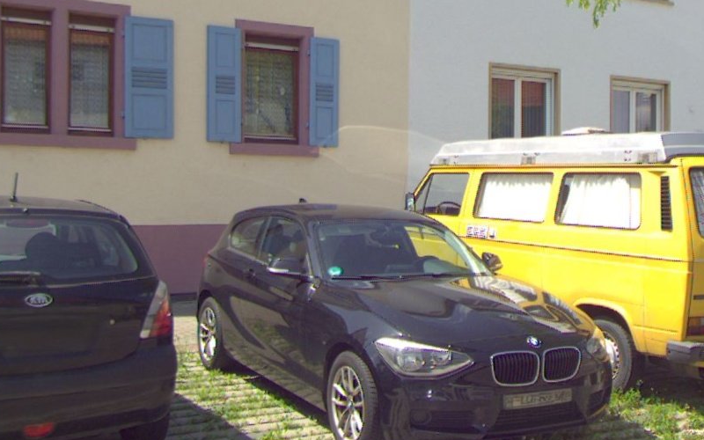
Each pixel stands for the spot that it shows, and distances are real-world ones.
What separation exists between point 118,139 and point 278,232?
4.61 metres

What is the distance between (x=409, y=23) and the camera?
13.5m

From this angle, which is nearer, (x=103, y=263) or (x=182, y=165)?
(x=103, y=263)

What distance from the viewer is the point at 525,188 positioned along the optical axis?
7.79 meters

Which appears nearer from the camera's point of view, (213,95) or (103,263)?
(103,263)

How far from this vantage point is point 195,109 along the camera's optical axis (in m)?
12.0

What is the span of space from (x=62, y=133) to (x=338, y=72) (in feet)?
13.3

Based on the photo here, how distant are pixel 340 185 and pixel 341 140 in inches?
25.4

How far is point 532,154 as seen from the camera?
763 cm

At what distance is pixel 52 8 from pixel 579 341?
8365 mm

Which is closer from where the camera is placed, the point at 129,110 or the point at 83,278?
the point at 83,278

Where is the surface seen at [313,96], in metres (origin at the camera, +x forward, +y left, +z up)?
(12.74, 0.55, 1.75)

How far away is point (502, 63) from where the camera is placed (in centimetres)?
1444

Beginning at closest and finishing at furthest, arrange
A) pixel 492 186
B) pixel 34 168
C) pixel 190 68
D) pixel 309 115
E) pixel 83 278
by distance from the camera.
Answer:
pixel 83 278 → pixel 492 186 → pixel 34 168 → pixel 190 68 → pixel 309 115

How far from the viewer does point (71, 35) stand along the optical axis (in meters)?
11.8

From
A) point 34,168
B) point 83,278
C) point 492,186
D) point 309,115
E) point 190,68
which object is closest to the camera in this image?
point 83,278

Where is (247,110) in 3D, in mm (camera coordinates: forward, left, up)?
(12899, 1528, 1565)

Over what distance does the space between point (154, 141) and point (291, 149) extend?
6.53 ft

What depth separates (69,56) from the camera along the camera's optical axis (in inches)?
463

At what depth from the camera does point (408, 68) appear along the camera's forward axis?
13.5 metres

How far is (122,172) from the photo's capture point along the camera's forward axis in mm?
11552

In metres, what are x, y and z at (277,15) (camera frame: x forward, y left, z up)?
(12.47, 1.06, 2.83)

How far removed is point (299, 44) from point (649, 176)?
721cm
